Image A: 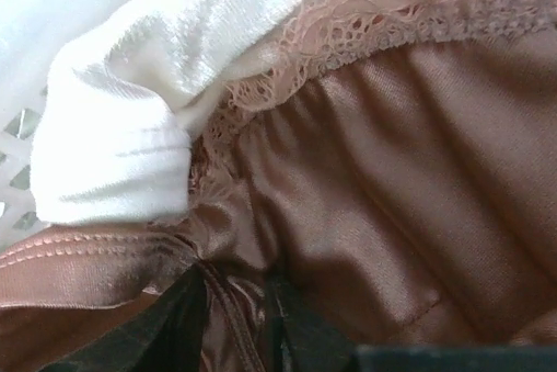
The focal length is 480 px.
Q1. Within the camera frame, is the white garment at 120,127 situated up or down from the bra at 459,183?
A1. Up

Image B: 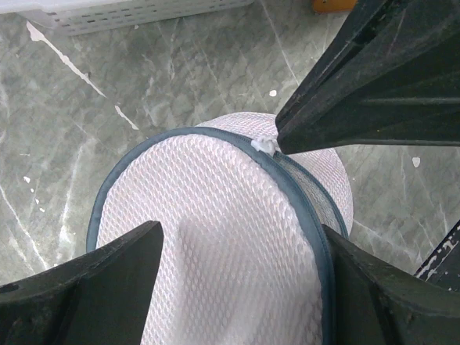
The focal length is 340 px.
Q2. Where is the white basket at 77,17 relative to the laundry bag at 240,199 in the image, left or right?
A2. Left

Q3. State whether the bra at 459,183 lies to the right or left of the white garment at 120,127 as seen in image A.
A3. Right

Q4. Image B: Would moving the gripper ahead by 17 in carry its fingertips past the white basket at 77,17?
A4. Yes

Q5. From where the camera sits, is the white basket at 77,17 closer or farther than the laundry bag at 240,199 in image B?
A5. Farther

